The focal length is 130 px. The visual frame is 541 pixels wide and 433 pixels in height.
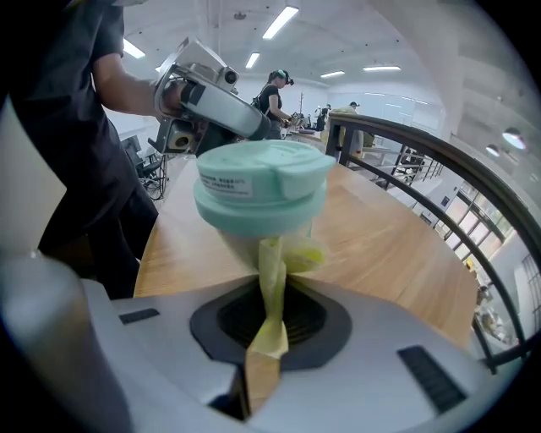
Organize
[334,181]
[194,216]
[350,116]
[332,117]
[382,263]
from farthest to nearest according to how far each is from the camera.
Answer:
[332,117] → [350,116] → [334,181] → [194,216] → [382,263]

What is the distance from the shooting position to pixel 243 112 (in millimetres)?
83

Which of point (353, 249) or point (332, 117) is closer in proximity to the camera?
point (353, 249)

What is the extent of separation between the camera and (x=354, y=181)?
451 mm

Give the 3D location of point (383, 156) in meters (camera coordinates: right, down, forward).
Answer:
(1.354, -0.693, 1.229)

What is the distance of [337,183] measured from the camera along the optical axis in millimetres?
435

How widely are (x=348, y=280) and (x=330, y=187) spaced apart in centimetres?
30.8

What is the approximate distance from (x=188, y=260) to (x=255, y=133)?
0.248 meters

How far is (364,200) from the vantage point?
0.351 meters

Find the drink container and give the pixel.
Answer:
[258,189]

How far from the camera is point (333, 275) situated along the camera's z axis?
19.0 centimetres

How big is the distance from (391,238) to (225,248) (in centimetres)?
37.6

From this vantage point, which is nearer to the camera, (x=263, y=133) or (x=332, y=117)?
(x=263, y=133)

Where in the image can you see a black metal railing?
(439, 156)

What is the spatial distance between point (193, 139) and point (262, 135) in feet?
0.371

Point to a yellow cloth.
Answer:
(272, 257)

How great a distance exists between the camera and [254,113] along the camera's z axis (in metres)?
0.084

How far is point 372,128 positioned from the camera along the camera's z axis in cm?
44.2

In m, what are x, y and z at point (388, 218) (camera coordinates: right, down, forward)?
(0.319, 0.017, 0.288)

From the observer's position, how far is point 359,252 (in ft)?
0.719
